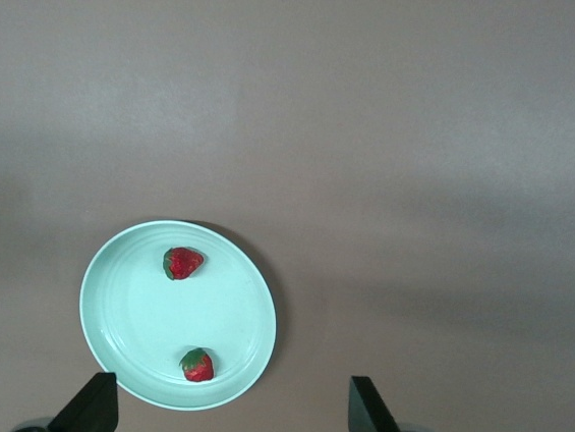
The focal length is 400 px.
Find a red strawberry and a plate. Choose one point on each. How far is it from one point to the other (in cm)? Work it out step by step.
Red strawberry: at (197, 364), depth ≈ 39.3 cm
Plate: at (144, 318), depth ≈ 41.5 cm
Offset across the image ≈ 7.3 cm
Depth offset = 41.5 - 39.3 = 2.2 cm
Straight-line distance = √(offset across the image² + depth offset²) = √(7.3² + 2.2²) = 7.6 cm
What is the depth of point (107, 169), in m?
0.39
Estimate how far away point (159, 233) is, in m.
0.38
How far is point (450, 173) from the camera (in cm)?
34.5
